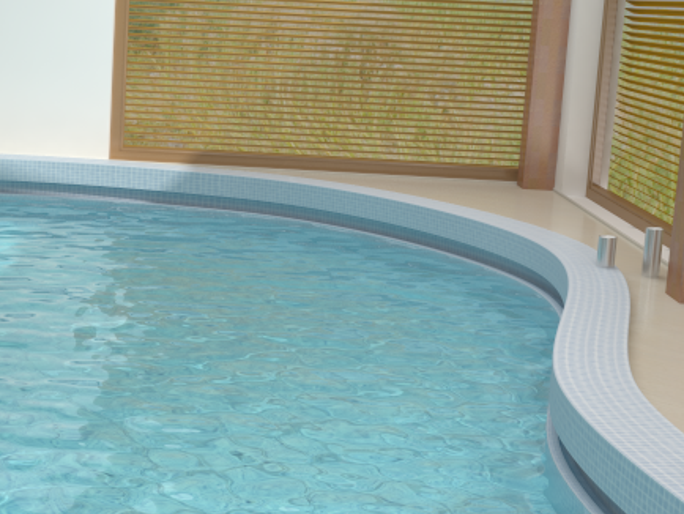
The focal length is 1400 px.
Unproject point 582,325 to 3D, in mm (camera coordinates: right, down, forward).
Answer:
(1249, 357, 7466)

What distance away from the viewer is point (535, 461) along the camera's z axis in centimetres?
627

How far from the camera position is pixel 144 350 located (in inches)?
300

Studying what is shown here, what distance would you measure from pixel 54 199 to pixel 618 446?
26.9 feet

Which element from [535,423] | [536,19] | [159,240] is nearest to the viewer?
[535,423]

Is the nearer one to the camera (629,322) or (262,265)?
(629,322)

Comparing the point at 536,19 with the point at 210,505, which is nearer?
the point at 210,505

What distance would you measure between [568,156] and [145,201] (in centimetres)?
393

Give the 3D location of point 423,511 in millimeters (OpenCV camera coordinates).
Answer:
(312, 994, 5540)

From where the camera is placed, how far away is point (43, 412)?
6395 millimetres

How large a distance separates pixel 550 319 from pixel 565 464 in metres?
2.97

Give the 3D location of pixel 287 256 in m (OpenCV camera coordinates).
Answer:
(-0.42, -0.01, 10.67)

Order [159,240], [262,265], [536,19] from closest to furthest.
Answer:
[262,265]
[159,240]
[536,19]

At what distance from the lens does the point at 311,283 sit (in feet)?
31.9

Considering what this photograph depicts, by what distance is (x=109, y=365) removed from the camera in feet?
23.9

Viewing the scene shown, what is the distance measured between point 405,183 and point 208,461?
7684mm

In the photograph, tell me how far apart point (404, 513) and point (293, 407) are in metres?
1.38

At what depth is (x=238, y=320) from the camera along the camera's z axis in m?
8.47

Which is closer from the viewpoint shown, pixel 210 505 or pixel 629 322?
pixel 210 505

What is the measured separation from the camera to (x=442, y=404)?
7031mm

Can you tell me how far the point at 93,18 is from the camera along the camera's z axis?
43.5 feet

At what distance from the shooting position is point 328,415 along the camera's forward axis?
6.70 meters

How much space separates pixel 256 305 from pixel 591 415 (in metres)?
3.49
